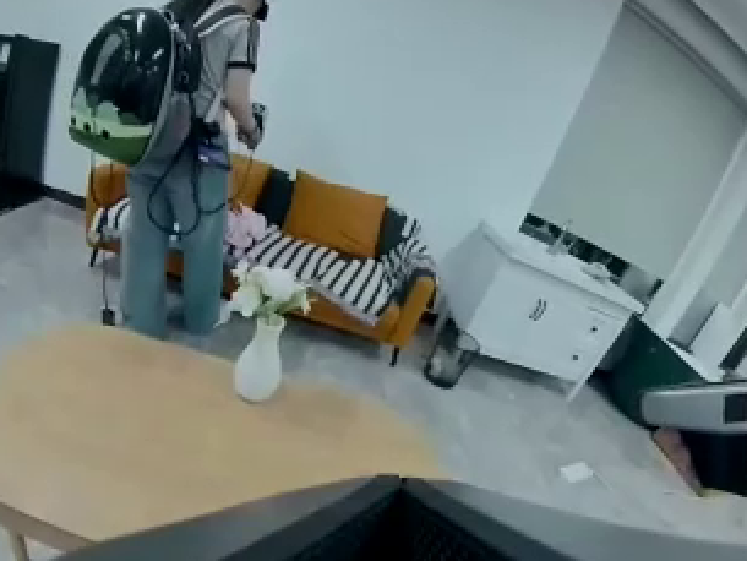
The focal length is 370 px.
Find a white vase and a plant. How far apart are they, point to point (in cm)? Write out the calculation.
White vase: pixel (260, 373), depth ≈ 75.1 cm
Plant: pixel (265, 292), depth ≈ 65.0 cm
Gap in the image plane ≈ 17.6 cm
Depth gap = 75.1 − 65.0 = 10.1 cm
Total distance = √(gap in the image plane² + depth gap²) = √(17.6² + 10.1²) = 20.3 cm
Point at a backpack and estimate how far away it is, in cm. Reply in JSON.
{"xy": [140, 69], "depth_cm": 76.1}
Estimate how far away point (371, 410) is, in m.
0.913
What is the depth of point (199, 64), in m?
0.903
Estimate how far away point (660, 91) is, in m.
2.054
